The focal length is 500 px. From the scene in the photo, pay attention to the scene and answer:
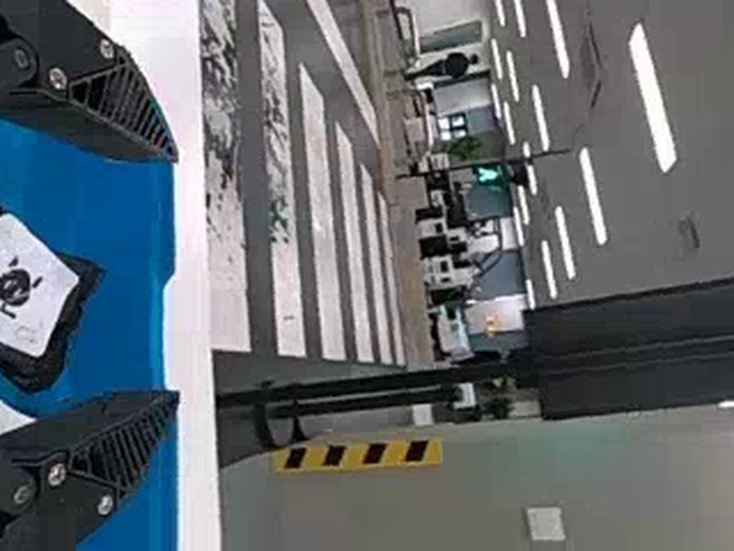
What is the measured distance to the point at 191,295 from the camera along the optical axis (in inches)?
20.02

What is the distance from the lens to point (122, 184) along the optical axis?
0.359 m

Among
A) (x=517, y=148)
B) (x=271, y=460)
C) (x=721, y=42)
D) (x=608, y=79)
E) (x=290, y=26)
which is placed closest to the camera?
(x=271, y=460)

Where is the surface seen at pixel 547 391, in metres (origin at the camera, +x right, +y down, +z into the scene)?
(0.530, 0.343, 1.489)

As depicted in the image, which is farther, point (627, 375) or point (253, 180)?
point (253, 180)

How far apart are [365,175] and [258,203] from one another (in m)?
3.243

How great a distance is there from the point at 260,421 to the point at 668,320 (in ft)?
5.500

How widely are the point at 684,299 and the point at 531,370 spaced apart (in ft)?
1.635

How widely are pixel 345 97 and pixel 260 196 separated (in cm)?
298.1

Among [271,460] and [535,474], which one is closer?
[535,474]

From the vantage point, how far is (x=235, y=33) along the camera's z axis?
2.625 metres

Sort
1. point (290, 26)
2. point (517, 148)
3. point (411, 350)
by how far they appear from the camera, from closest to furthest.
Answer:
point (290, 26) → point (411, 350) → point (517, 148)

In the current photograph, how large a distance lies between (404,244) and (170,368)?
23.353ft

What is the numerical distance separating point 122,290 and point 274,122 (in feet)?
9.426

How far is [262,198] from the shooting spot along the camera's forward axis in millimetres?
2676

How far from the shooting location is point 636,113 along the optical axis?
4598mm

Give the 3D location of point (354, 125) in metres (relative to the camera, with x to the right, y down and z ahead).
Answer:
(-0.144, -1.651, 5.456)

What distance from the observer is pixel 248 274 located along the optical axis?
7.853 feet

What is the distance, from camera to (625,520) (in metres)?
1.957

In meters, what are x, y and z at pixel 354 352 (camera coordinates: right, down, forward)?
(-0.108, 0.629, 4.086)

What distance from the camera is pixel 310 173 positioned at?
3.623 metres

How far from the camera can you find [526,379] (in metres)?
1.442

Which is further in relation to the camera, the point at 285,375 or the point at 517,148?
the point at 517,148
